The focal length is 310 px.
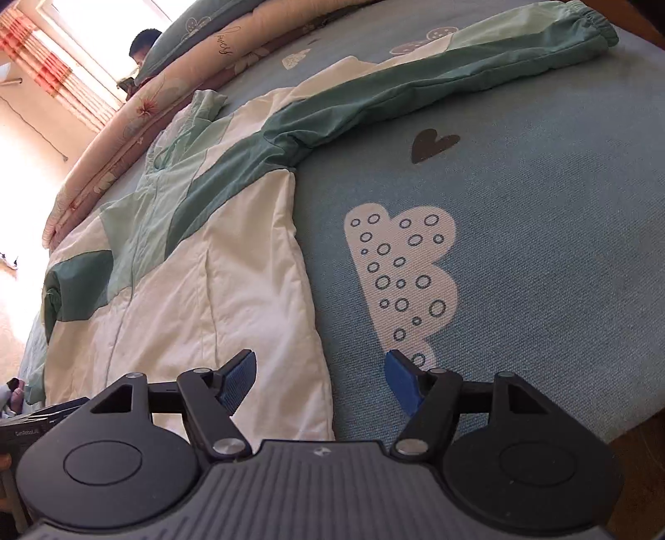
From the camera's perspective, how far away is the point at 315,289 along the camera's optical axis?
0.670 ft

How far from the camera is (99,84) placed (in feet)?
5.53

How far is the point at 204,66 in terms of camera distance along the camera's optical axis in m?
0.72

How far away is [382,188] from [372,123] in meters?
0.09

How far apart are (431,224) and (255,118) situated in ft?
1.08

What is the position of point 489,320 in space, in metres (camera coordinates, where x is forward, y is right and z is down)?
(0.139, 0.084, 0.016)

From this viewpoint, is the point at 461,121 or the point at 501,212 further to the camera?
the point at 461,121

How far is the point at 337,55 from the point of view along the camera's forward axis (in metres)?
0.43

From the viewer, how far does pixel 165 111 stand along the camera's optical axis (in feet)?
2.71

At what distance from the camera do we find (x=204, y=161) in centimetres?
39.4

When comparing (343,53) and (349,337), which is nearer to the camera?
(349,337)

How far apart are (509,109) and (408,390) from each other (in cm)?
23.3

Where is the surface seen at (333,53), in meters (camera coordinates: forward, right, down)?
(0.444, 0.022, -0.422)

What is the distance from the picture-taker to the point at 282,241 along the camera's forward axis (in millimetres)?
228

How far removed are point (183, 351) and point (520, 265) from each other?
0.25 meters

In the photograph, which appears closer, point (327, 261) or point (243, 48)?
point (327, 261)

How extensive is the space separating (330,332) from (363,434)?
6.3 centimetres

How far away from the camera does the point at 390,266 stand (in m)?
0.18

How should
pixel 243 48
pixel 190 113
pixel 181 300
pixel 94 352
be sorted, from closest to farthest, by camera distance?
pixel 181 300 < pixel 94 352 < pixel 190 113 < pixel 243 48

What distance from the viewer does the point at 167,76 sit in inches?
28.73

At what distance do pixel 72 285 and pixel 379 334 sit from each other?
0.48 meters

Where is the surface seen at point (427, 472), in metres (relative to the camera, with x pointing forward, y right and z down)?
(0.050, 0.021, 0.036)

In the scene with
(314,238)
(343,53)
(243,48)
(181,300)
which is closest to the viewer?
(314,238)
